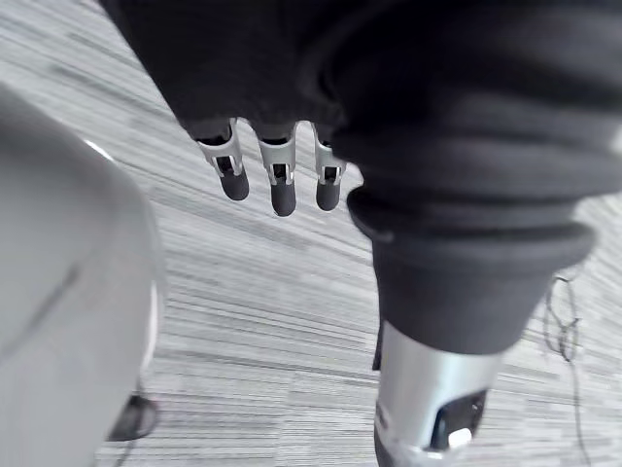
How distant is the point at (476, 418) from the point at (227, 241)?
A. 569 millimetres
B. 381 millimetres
A
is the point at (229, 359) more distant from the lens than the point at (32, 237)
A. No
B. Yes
B
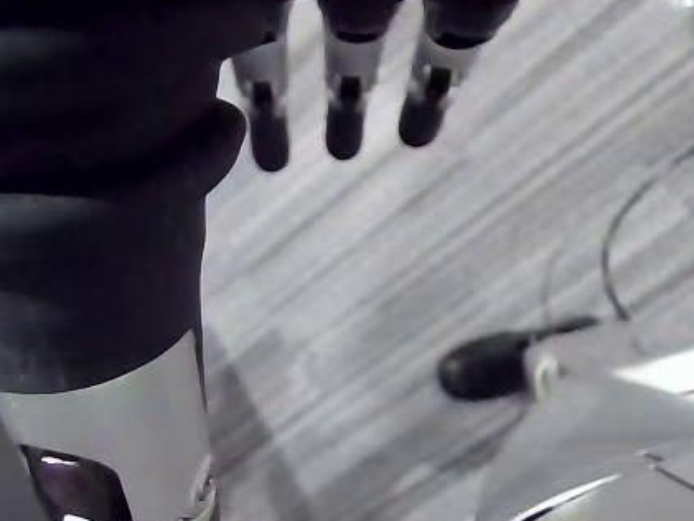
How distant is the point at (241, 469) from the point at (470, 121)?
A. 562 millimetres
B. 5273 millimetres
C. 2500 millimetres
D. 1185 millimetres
A
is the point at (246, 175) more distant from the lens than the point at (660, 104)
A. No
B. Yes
B
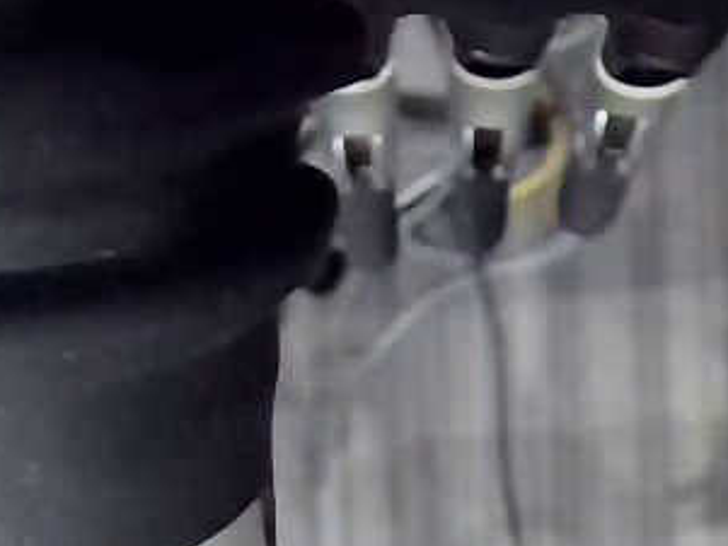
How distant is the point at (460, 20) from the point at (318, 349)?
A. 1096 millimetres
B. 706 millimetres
B
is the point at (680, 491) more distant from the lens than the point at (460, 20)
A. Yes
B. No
A
